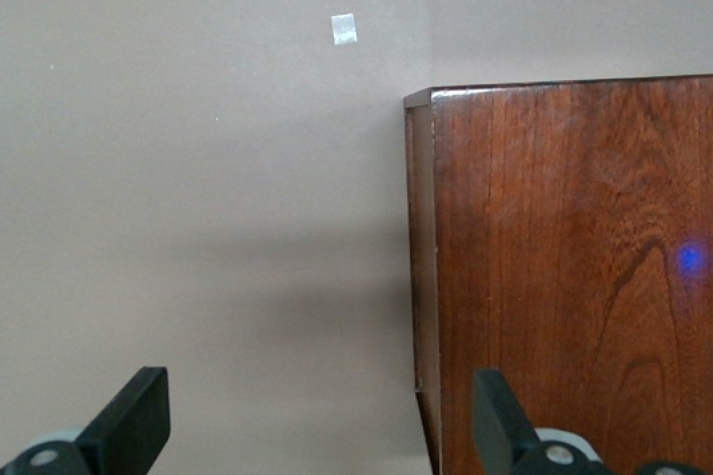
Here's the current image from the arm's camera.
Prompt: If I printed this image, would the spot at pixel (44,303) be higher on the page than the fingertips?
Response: Yes.

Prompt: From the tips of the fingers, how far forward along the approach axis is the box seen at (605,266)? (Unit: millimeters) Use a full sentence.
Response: The fingertips would draw even with the box seen at (605,266) after a forward move of 205 mm.

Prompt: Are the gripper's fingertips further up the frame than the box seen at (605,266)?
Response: No.

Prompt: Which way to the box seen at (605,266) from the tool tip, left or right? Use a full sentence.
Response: The box seen at (605,266) is positioned to the gripper's right.

